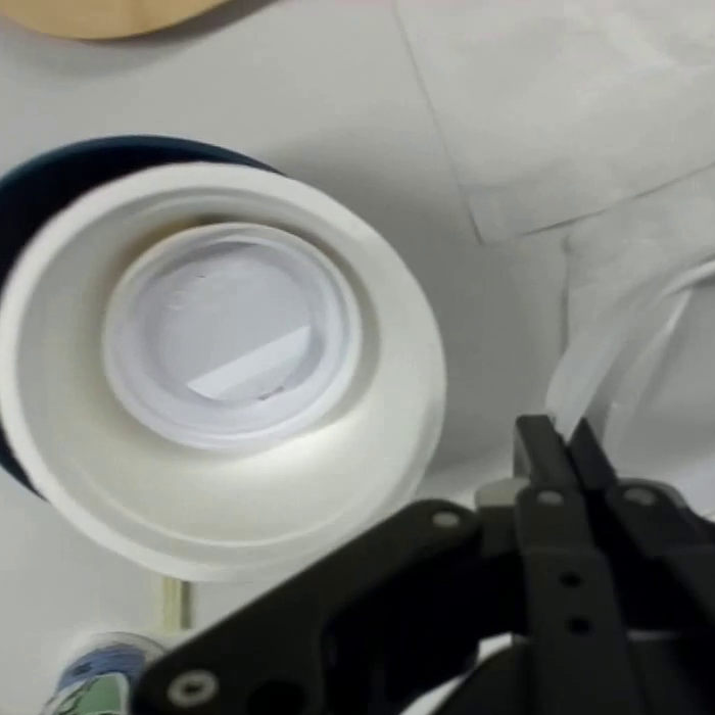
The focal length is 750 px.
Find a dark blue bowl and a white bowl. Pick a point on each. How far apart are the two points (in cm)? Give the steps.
Dark blue bowl: pixel (60, 175), depth ≈ 24.9 cm
White bowl: pixel (209, 514), depth ≈ 29.5 cm
Offset in the image plane ≈ 12.7 cm
Depth offset = 29.5 - 24.9 = 4.6 cm
Total distance = sqrt(offset in the image plane^2 + depth offset^2) = sqrt(12.7^2 + 4.6^2) = 13.5 cm
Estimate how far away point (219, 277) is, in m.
0.27
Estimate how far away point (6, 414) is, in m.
0.26
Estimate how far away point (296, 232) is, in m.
0.27
